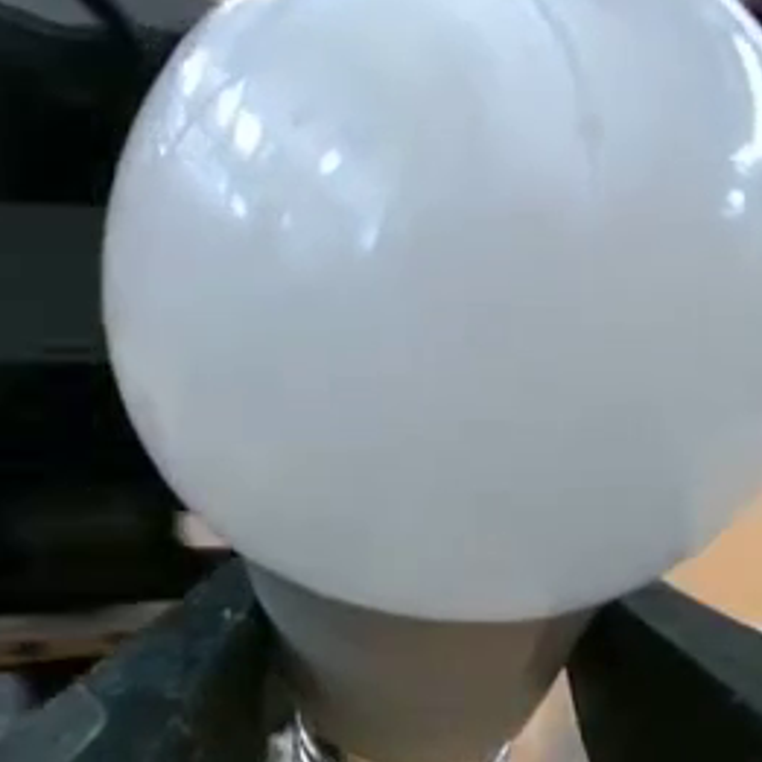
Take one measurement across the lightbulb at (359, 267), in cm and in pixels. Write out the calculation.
Physical size ≈ 5.2 cm
Endpoints: (150, 94), (696, 547)
Size in the image = √((696 − 150)² + (547 − 94)²) = 709 px
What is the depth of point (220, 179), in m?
0.07
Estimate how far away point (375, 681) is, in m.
0.08
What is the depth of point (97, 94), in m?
0.19
